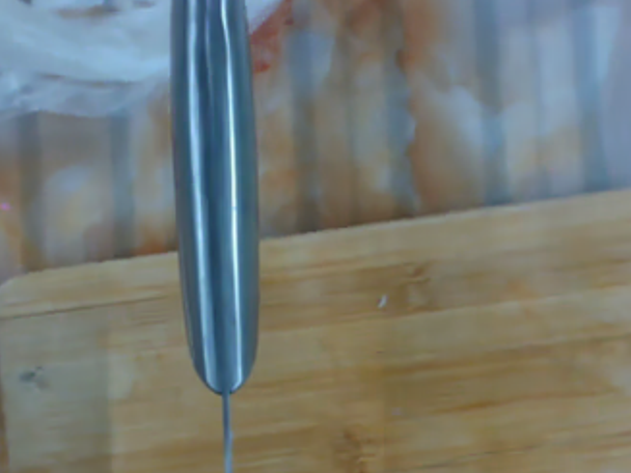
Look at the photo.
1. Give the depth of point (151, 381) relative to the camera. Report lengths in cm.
Maybe 34.5 cm.
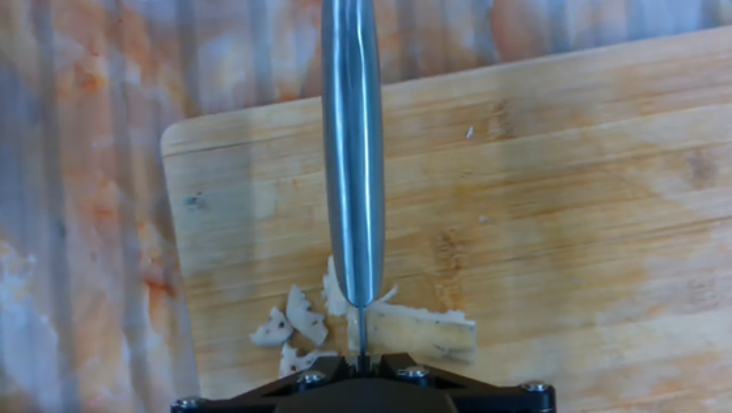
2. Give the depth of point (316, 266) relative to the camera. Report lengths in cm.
Maybe 30.2 cm.
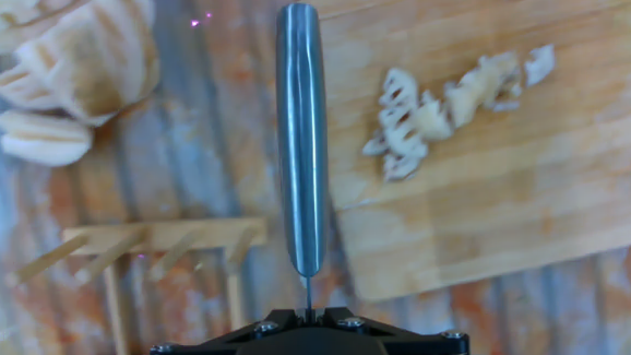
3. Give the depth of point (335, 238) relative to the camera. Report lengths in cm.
Maybe 39.7 cm.
